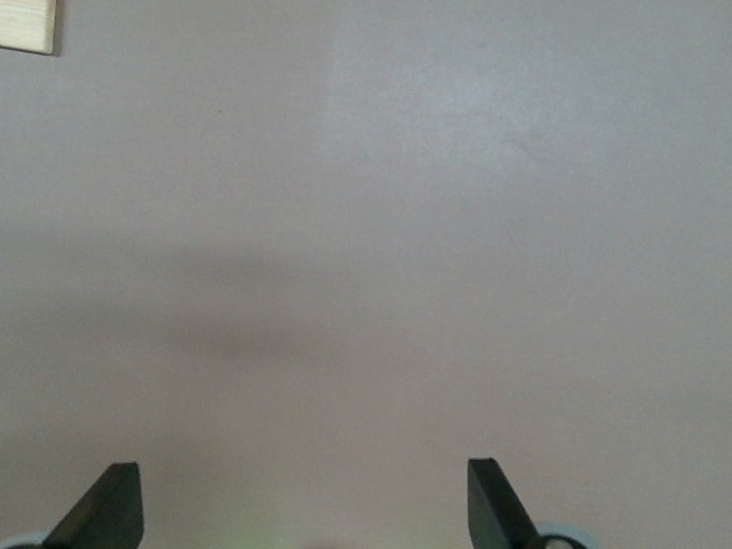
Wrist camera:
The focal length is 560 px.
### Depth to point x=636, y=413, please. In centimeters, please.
66.8 cm

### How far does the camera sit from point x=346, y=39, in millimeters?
581 mm

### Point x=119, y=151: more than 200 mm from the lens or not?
yes

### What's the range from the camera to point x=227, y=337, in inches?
25.2 in

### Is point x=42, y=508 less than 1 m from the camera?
yes

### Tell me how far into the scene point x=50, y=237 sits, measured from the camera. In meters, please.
0.613 m

